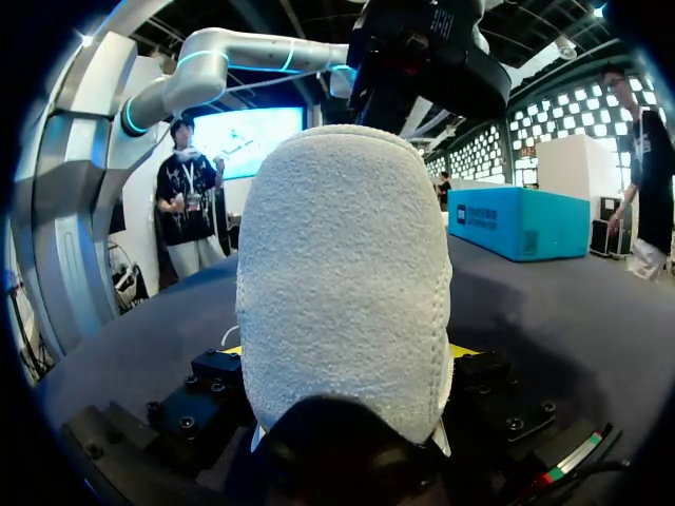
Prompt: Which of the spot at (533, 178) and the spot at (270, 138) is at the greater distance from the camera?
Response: That would be the spot at (533, 178).

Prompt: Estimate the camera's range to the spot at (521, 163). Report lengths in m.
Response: Looks like 4.29 m.

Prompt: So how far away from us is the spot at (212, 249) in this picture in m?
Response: That's 1.34 m.

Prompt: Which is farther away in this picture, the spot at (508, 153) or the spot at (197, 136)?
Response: The spot at (508, 153) is farther.

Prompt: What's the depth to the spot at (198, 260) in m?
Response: That's 1.26 m.

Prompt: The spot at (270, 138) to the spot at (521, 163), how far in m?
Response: Around 6.09 m, point to point.

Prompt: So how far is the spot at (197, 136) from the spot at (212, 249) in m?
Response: Roughly 1.09 m in a straight line.

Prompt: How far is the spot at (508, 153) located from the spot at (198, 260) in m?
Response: They're about 7.02 m apart.

